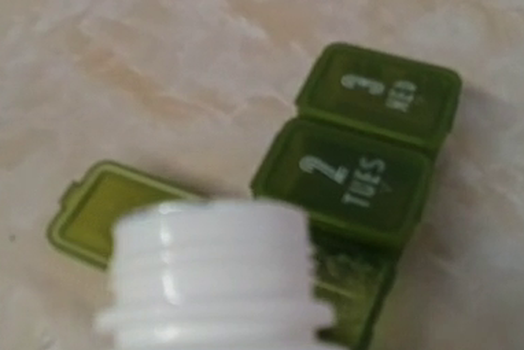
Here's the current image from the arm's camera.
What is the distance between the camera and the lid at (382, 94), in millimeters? The lid at (382, 94) lies at roughly 184 mm from the camera.
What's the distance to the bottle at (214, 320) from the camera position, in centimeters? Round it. From where the picture was taken, the bottle at (214, 320) is about 7 cm away.
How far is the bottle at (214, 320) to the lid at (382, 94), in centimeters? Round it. Straight-line distance, the bottle at (214, 320) to the lid at (382, 94): 12 cm.
